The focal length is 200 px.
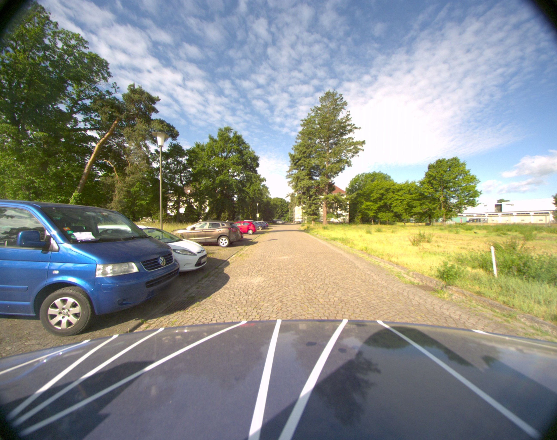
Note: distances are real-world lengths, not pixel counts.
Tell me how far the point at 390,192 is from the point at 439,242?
34.5 m

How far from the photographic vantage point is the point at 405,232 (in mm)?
22367

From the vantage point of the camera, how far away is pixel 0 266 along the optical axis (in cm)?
265

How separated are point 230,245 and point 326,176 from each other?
3343 cm

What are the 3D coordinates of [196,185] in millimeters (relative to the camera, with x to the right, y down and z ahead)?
(-19981, -8944, 47099)

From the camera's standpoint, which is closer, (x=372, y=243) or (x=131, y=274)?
(x=131, y=274)

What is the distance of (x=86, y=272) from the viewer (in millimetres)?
2692

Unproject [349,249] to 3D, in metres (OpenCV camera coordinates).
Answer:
(3.97, 1.57, 11.07)

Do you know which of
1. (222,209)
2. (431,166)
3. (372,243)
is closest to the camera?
(372,243)

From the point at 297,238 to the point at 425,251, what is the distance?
384 inches

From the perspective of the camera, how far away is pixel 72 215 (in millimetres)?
3491

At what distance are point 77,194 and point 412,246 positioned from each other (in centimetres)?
3552

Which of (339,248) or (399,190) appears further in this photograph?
(399,190)

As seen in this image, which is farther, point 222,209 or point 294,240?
point 222,209

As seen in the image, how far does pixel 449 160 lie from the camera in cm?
3124

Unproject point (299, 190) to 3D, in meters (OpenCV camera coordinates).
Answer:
(4.95, -7.69, 48.06)

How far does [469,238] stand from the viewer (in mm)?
15990

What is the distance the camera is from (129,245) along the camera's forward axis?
3.78 meters

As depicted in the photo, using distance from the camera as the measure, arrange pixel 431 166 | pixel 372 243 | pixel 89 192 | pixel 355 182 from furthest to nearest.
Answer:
1. pixel 355 182
2. pixel 431 166
3. pixel 89 192
4. pixel 372 243

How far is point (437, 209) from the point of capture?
3411 centimetres

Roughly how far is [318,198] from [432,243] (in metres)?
31.2

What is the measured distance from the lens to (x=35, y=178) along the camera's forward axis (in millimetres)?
22395

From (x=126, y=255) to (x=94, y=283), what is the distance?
681 millimetres
